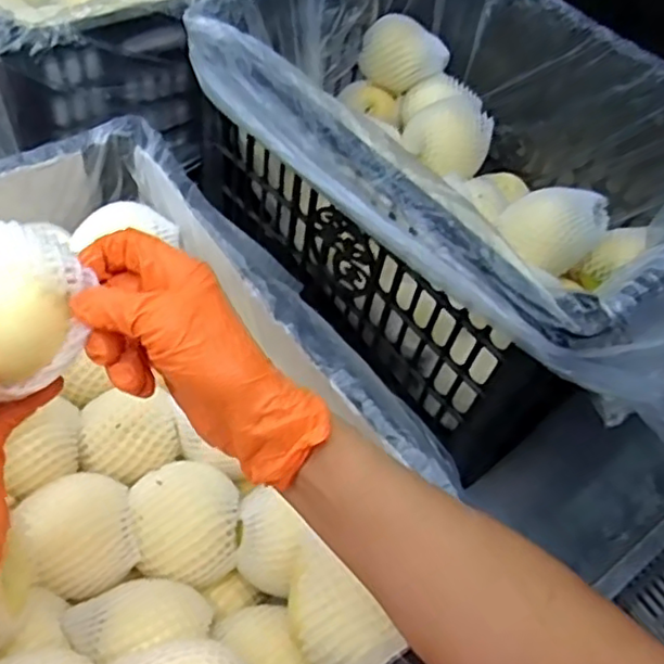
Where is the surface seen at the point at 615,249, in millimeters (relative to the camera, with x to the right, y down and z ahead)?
(275, -82, 698)

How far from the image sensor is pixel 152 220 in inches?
21.83

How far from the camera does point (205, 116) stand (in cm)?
72.6

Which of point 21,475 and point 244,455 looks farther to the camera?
point 21,475

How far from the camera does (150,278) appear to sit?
0.372 metres

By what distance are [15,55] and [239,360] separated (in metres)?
0.458

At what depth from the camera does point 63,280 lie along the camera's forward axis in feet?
1.174

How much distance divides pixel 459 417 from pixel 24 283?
43.0 cm

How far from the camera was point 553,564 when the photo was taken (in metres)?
0.356

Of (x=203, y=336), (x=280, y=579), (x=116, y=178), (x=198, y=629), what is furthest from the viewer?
(x=116, y=178)

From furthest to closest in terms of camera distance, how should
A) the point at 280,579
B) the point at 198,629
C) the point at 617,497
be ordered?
the point at 617,497 → the point at 280,579 → the point at 198,629

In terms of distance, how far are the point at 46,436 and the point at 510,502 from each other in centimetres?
46.2

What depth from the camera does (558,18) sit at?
2.321ft

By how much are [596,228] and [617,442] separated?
24.5 cm

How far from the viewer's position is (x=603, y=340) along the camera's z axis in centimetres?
51.5

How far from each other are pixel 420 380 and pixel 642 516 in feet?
0.864

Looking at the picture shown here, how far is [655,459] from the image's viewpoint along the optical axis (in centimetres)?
75.8

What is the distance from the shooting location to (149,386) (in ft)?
1.251

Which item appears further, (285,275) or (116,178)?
(285,275)

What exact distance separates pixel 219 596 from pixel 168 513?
0.081 metres

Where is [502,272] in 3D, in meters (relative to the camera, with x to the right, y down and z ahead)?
(0.121, -0.043, 0.508)

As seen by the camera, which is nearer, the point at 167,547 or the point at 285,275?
the point at 167,547

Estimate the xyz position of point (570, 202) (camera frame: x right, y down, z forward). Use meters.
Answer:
(0.229, -0.127, 0.690)
